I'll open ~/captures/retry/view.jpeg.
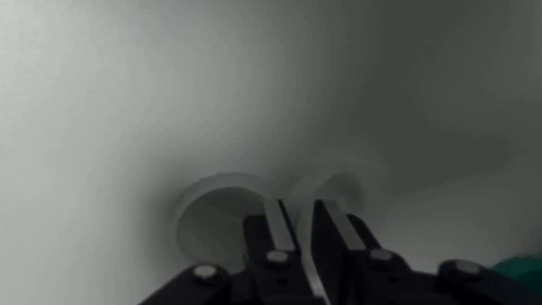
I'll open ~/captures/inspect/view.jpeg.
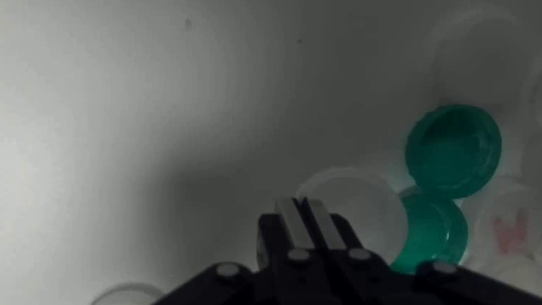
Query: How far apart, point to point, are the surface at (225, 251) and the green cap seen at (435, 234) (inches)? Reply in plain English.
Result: The green cap seen at (435, 234) lies at a distance from the surface at (225, 251) of about 3.7 inches.
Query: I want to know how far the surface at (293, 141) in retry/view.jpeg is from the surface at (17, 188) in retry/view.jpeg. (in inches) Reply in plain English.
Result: The distance separating the surface at (293, 141) in retry/view.jpeg and the surface at (17, 188) in retry/view.jpeg is roughly 3.7 inches.
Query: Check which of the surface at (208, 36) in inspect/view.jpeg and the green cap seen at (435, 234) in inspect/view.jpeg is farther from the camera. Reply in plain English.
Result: Between the surface at (208, 36) in inspect/view.jpeg and the green cap seen at (435, 234) in inspect/view.jpeg, the greater distance from the camera belongs to the green cap seen at (435, 234) in inspect/view.jpeg.
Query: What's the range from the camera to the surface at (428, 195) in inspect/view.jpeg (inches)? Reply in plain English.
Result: Measured from the camera, the surface at (428, 195) in inspect/view.jpeg is 9.1 inches away.
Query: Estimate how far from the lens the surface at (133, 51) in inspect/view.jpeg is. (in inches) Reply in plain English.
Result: Along the camera's viewing axis, the surface at (133, 51) in inspect/view.jpeg is 7.3 inches out.
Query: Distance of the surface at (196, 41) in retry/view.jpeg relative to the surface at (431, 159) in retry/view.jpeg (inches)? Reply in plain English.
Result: Straight-line distance, the surface at (431, 159) in retry/view.jpeg to the surface at (196, 41) in retry/view.jpeg: 3.9 inches.
